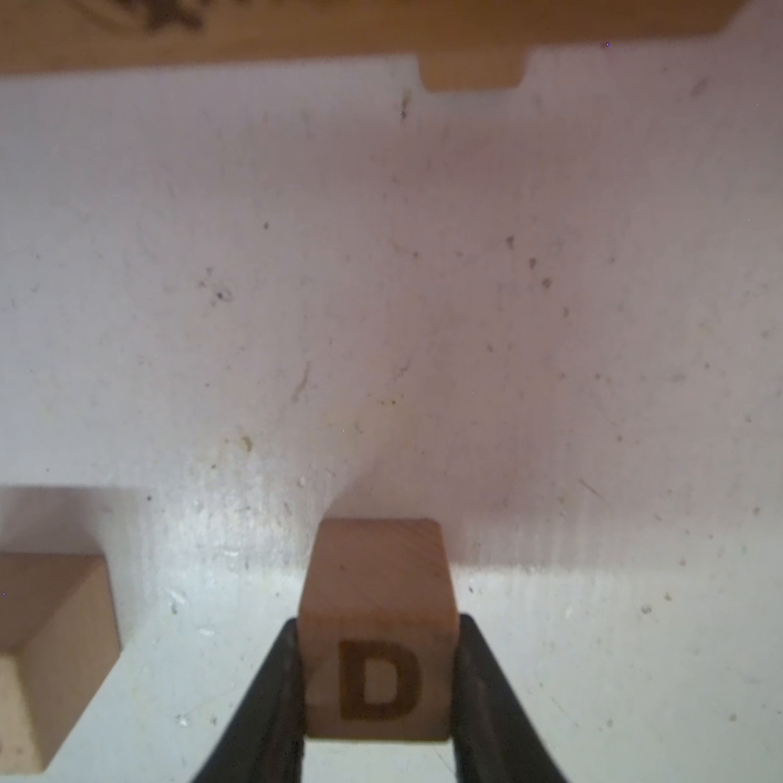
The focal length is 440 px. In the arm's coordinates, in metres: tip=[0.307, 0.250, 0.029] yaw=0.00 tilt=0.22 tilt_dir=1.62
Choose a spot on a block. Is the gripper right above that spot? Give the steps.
Block: pixel (376, 624)
Spot straight below the gripper: (389, 641)
Error right in the picture ≈ -0.002 m
Error up in the picture ≈ 0.014 m
Picture right, in the arm's axes = (cos(yaw), sin(yaw)) = (cos(0.00), sin(0.00)) = (1.000, 0.000)
Picture up, in the arm's axes = (-sin(yaw), cos(yaw)) = (0.000, 1.000)
Move = error right × picture right + error up × picture up = -0.002 × (1.000, 0.000) + 0.014 × (0.000, 1.000) = (-0.002, 0.014) m
Target = tip + move = (0.307, 0.250) + (-0.002, 0.014) = (0.305, 0.264) m
Distance to move = √((-0.002)² + 0.014²) = 0.014 m
Lined up (within 0.02 m)? 0.014 < 0.02, so yes
